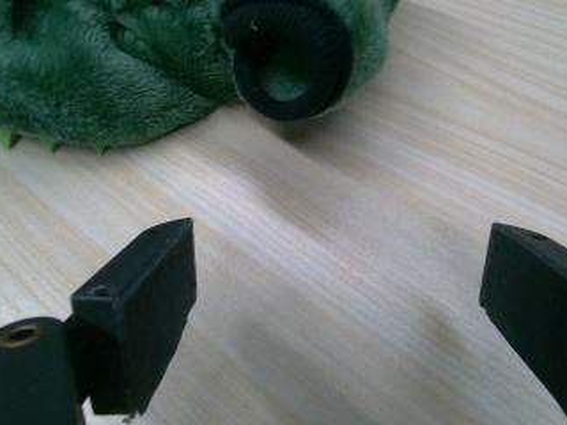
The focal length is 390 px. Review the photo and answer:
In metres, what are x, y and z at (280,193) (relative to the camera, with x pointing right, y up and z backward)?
(-0.001, 0.007, -0.140)

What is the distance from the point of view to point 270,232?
13.3 centimetres

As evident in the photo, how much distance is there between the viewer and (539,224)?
0.420 feet

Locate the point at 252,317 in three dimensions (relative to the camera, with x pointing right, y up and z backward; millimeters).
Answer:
(-9, -32, -119)

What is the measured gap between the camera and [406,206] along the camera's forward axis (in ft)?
0.442

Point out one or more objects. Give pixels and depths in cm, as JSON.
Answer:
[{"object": "black cuff", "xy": [287, 55], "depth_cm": 12.0}]

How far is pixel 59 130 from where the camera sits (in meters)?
0.143

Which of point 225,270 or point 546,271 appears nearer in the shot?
point 546,271

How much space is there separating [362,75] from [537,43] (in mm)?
114

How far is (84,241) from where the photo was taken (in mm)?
135

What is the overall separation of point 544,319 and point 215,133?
126mm

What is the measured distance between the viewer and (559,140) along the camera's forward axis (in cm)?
14.5

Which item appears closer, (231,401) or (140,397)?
(140,397)

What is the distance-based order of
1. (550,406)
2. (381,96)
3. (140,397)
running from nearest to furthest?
(140,397), (550,406), (381,96)

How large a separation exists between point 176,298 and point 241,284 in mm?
47

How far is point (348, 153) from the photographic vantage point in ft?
0.483

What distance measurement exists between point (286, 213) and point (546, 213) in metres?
0.091

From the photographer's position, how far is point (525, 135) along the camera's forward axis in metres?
0.147
